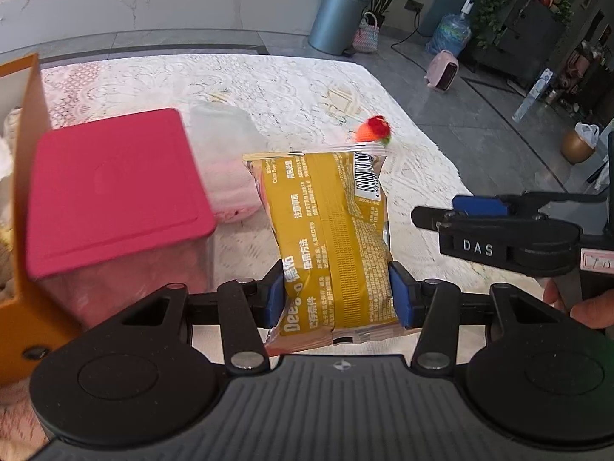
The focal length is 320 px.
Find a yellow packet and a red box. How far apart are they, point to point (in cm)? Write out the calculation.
Yellow packet: pixel (324, 202), depth ≈ 14.4 cm
Red box: pixel (121, 221), depth ≈ 13.9 cm
Difference across the image ≈ 10.9 cm
Depth difference = 14.4 − 13.9 = 0.5 cm
Distance = √(difference across the image² + depth difference²) = √(10.9² + 0.5²) = 10.9 cm
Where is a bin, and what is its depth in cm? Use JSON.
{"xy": [345, 0], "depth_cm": 140.0}
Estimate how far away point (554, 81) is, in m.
3.199
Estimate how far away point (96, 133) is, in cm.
16.5
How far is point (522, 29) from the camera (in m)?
2.167
